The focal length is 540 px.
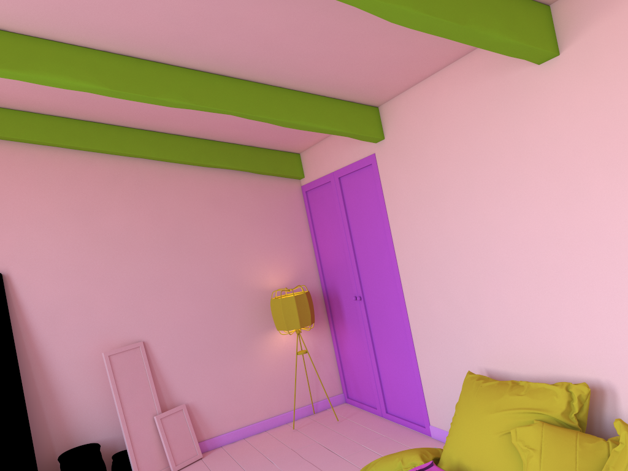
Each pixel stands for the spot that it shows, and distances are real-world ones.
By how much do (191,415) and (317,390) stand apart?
144 cm

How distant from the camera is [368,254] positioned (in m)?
5.29

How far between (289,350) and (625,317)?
151 inches

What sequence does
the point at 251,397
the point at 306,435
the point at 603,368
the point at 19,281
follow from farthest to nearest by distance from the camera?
1. the point at 251,397
2. the point at 306,435
3. the point at 19,281
4. the point at 603,368

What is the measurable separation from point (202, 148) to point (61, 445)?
321 centimetres

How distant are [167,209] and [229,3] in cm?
298

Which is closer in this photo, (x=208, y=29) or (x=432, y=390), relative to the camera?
(x=208, y=29)

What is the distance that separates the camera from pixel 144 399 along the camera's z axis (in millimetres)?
5315

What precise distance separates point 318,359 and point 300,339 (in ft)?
1.75

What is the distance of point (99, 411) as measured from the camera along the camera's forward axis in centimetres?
527

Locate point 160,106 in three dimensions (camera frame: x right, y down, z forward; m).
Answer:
(-1.37, -1.20, 4.83)

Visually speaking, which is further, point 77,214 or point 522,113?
point 77,214

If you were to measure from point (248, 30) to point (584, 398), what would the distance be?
2.95m

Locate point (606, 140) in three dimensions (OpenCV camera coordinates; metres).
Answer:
(1.53, -0.53, 2.84)

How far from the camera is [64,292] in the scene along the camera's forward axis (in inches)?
206

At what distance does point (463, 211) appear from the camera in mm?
3926

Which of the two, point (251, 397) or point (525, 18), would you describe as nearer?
point (525, 18)

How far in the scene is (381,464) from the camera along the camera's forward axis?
3889mm

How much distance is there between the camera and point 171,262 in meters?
5.67

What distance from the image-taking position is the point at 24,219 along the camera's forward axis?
5.14 metres

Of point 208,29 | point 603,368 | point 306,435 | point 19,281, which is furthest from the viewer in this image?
point 306,435

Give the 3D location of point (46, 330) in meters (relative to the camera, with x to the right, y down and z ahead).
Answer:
(-2.53, 0.84, 5.14)

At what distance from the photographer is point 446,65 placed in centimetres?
379
